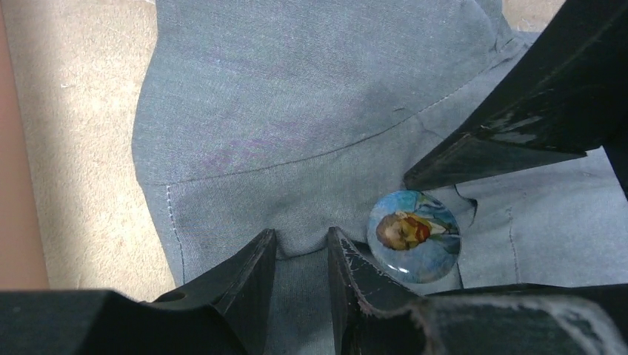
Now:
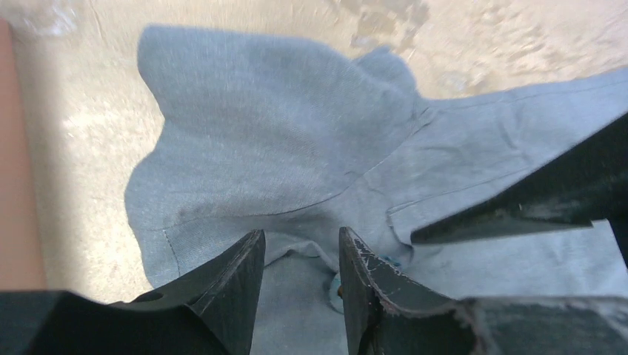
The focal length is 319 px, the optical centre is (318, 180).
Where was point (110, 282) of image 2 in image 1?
[116, 259]
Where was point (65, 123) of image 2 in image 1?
[60, 69]
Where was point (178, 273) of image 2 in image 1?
[192, 253]
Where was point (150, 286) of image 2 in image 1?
[161, 266]
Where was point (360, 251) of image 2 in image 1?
on the gripper
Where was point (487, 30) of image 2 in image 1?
out of view
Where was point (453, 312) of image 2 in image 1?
on the gripper
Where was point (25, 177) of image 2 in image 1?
[14, 133]
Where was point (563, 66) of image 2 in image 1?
out of view
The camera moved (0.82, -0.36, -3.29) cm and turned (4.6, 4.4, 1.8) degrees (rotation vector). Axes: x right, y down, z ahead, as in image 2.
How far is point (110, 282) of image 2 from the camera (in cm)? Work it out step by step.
Same point in image 1: (116, 259)
Lens distortion: small
Without the rotation = (116, 259) rotated by (-4.6, -4.4, -1.8) degrees = (77, 299)
Parallax in x = 77 - 110 = -33 px
Pixels from centre = 77 - 318 = -241 px
Depth = (focal length × move right - pixels from centre × move ahead) / parallax = (319 × 0.82 - (-241) × (-3.29)) / (-33) = (261.58 - 792.89) / (-33) = -531.31 / (-33) = 16.1 cm
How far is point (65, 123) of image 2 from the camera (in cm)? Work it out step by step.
Same point in image 1: (60, 69)
Lens distortion: small
Without the rotation = (60, 69) rotated by (-4.6, -4.4, -1.8) degrees = (21, 99)
Parallax in x = 21 - 65 = -44 px
Pixels from centre = 21 - 318 = -297 px
Depth = (focal length × move right - pixels from centre × move ahead) / parallax = (319 × 0.82 - (-297) × (-3.29)) / (-44) = (261.58 - 977.13) / (-44) = -715.55 / (-44) = 16.3 cm
